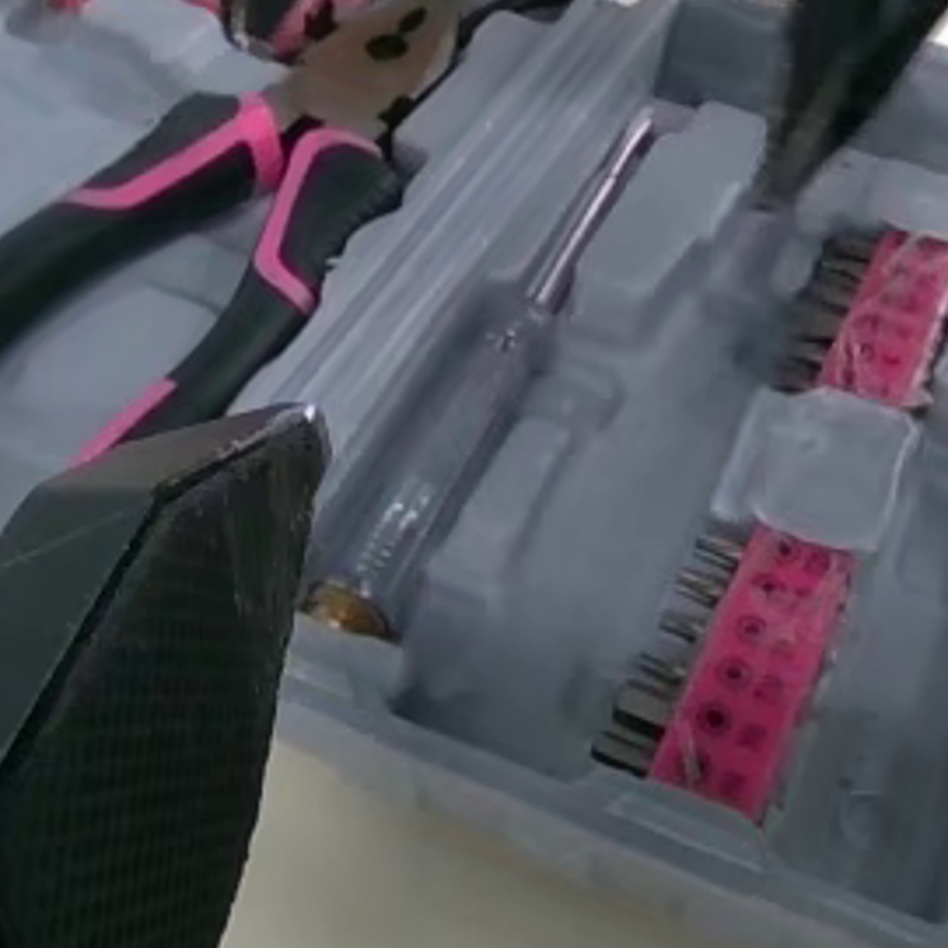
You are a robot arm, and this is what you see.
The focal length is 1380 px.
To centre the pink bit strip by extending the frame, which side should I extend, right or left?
right
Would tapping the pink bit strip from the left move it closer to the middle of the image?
no
